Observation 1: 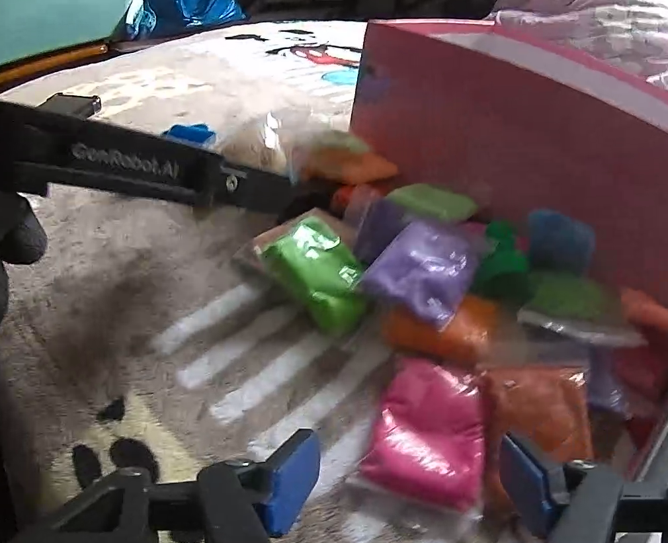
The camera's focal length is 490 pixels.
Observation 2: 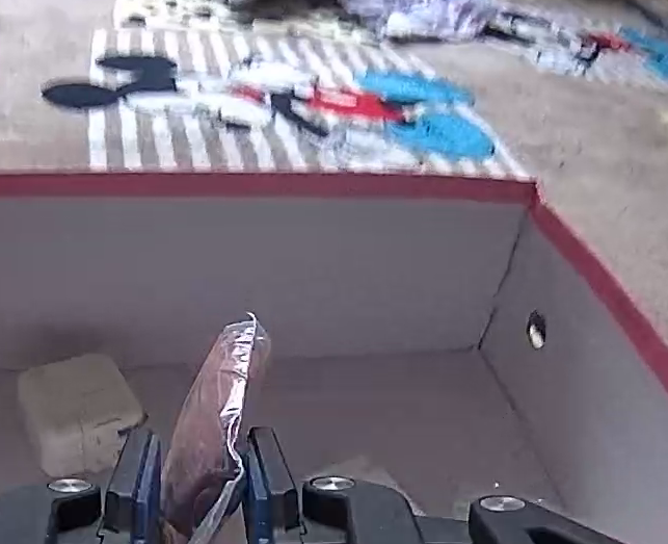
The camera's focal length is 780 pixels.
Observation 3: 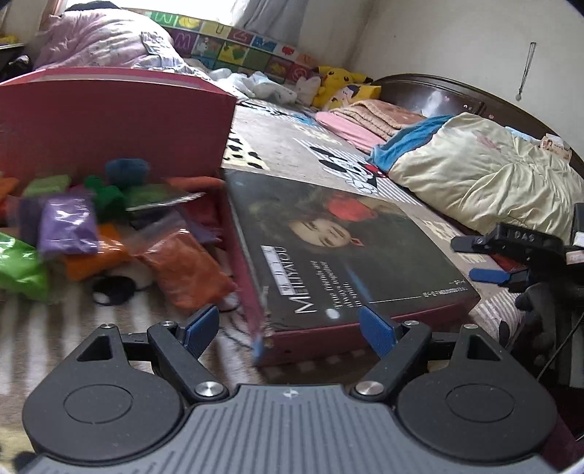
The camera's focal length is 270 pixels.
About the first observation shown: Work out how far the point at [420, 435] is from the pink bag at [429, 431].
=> 0.4 centimeters
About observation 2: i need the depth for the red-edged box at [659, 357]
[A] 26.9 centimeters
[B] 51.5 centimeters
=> A
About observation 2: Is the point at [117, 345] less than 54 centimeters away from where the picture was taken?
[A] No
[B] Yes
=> B
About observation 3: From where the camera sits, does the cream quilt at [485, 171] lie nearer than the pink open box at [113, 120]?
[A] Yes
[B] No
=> B
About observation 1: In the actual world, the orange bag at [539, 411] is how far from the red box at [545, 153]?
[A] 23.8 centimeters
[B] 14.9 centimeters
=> B
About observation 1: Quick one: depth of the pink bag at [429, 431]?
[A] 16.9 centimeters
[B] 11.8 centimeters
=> A
